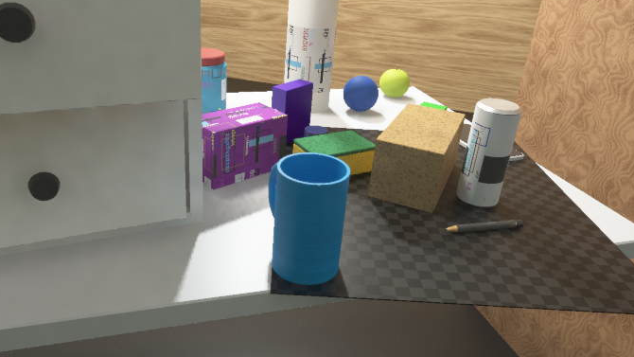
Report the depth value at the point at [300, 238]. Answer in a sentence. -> Judging by eye, the point at [300, 238] is 498 millimeters from the camera.
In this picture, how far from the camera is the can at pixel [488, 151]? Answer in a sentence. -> The distance from the camera to the can at pixel [488, 151] comes out to 657 millimeters.
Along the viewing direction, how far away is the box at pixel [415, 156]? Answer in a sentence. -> The box at pixel [415, 156] lies at roughly 650 millimeters from the camera.
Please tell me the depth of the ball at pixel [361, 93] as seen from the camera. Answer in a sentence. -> The estimated depth of the ball at pixel [361, 93] from the camera is 958 millimeters.
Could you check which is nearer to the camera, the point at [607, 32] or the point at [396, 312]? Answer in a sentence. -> Of the point at [607, 32] and the point at [396, 312], the lower depth value goes to the point at [607, 32].
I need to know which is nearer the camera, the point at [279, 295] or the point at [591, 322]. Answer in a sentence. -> Of the point at [279, 295] and the point at [591, 322], the lower depth value goes to the point at [279, 295].
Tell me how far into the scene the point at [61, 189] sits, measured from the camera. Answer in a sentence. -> From the viewpoint of this photo, the point at [61, 189] is 505 millimeters away.
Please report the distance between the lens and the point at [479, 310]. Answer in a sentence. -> From where the picture was taken, the point at [479, 310] is about 1517 millimeters away.
